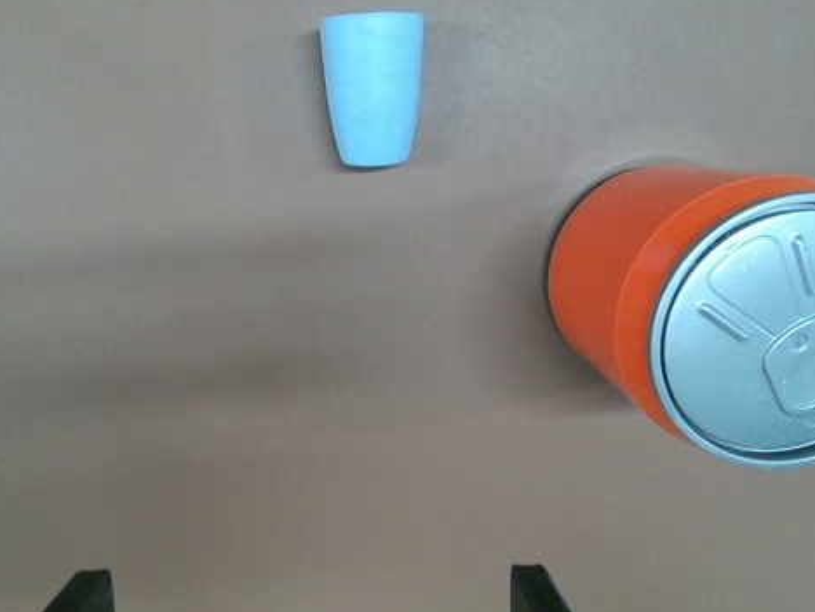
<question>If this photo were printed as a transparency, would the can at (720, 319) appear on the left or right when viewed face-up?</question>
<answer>right</answer>
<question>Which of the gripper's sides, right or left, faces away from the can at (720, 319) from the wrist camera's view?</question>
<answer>left</answer>
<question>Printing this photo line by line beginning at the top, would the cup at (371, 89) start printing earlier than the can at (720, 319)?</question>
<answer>yes</answer>
